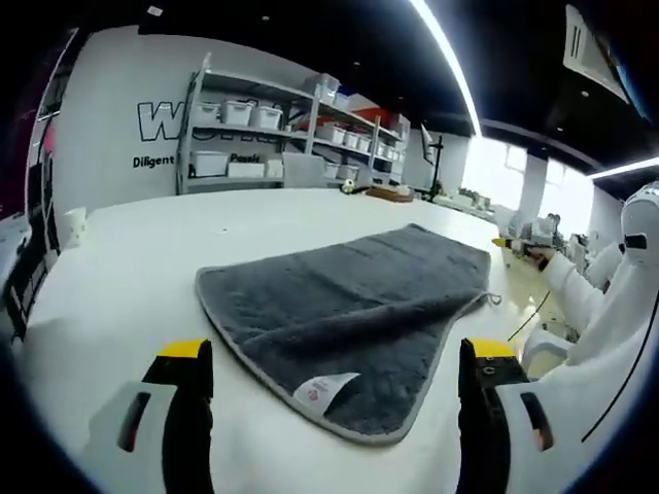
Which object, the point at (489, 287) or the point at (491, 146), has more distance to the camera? The point at (491, 146).
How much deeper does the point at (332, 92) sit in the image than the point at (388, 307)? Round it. 2.3 m.
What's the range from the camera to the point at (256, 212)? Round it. 0.7 m.
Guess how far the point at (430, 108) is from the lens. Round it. 4.0 m.
